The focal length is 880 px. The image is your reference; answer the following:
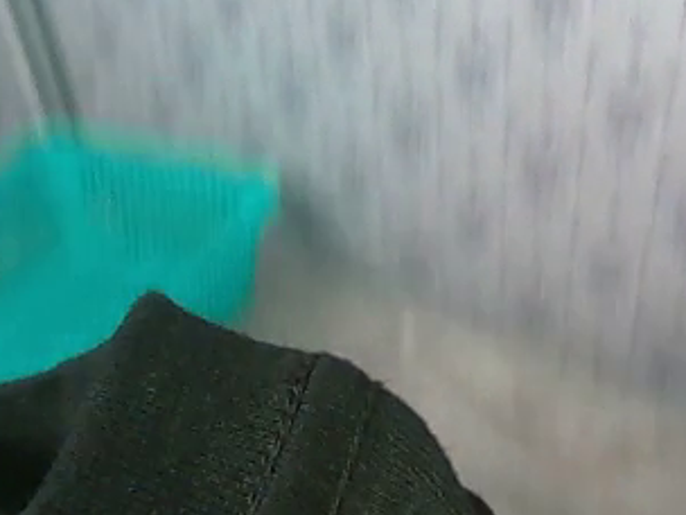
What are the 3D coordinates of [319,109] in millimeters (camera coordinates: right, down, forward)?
(-17, -121, 731)

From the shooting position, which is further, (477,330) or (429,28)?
(477,330)

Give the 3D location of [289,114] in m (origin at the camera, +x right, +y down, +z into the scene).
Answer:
(-0.042, -0.121, 0.757)

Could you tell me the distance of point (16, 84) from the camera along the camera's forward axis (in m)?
0.924

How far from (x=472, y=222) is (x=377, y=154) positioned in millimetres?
95

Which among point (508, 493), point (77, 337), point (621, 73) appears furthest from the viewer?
point (77, 337)

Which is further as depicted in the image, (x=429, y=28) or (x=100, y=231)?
(x=100, y=231)

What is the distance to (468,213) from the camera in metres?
0.686

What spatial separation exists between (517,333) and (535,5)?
28.2 centimetres

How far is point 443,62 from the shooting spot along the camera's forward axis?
62.3 centimetres

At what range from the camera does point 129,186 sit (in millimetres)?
816

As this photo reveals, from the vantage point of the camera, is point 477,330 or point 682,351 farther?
point 477,330

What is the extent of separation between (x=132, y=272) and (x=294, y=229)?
15.3cm

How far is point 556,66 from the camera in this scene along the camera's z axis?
0.564m

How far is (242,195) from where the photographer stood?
2.511ft

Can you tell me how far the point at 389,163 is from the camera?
71.3 centimetres

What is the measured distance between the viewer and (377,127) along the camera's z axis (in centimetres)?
69.8

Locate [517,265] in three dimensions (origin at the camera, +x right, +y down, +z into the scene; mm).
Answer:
(137, 6, 680)

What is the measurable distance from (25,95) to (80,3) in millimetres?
129

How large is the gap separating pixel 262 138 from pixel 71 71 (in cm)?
25.7

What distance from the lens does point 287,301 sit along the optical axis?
2.620ft

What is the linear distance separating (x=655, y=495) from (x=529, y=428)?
0.350 ft

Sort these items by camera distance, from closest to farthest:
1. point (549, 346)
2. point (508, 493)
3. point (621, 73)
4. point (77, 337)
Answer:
point (621, 73)
point (508, 493)
point (549, 346)
point (77, 337)
